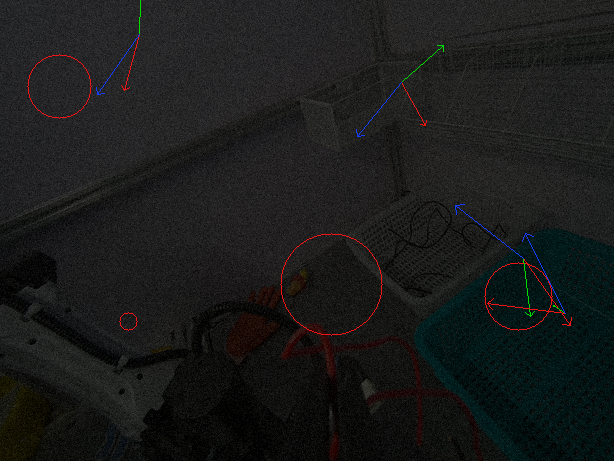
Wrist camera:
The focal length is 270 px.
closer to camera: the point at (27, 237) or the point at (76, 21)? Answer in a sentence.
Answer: Of the point at (27, 237) and the point at (76, 21), the lower depth value goes to the point at (76, 21).
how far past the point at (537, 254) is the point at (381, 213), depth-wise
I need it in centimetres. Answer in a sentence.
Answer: The distance from the camera to the point at (381, 213) exceeds that to the point at (537, 254) by 20.5 cm.
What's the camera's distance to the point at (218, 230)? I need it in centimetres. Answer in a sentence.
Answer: The point at (218, 230) has a depth from the camera of 70.3 cm.
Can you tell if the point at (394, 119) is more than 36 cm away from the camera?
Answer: Yep.
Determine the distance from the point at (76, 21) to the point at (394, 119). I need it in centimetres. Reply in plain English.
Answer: Straight-line distance, the point at (76, 21) to the point at (394, 119): 61.7 cm.
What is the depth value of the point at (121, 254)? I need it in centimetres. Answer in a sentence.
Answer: The picture puts the point at (121, 254) at a depth of 62.8 cm.
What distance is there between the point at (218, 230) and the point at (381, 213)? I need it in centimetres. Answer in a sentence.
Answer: The point at (218, 230) and the point at (381, 213) sit about 41.3 cm from each other.
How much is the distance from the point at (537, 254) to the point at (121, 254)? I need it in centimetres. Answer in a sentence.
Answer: In the real scene, the point at (537, 254) and the point at (121, 254) are separated by 83.7 cm, point to point.
